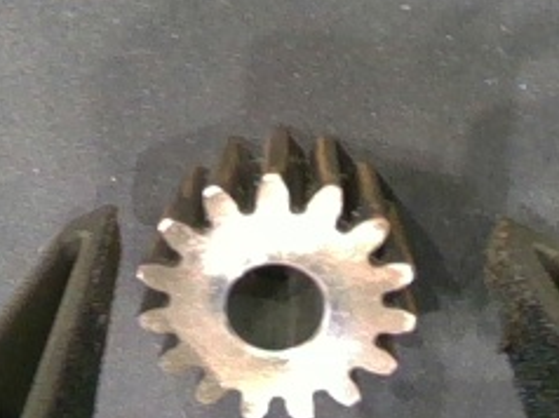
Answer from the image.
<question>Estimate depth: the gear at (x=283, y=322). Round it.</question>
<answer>13 cm</answer>
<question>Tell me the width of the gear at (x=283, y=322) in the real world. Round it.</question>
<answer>4 cm</answer>
